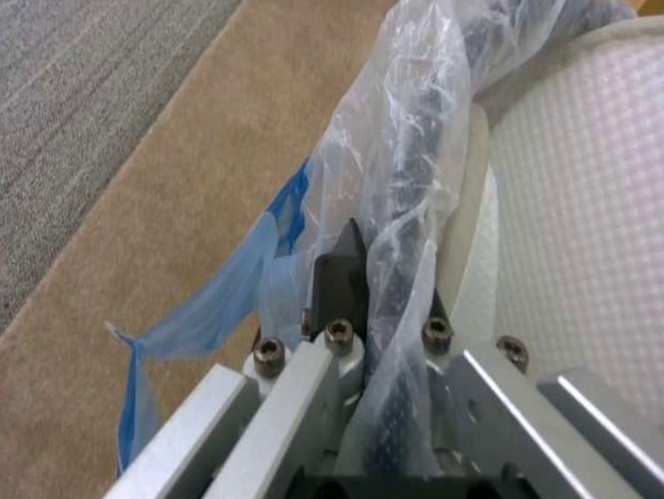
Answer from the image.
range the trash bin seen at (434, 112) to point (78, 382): 0.408 m
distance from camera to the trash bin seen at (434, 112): 0.117 m
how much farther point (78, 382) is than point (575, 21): 0.223 m
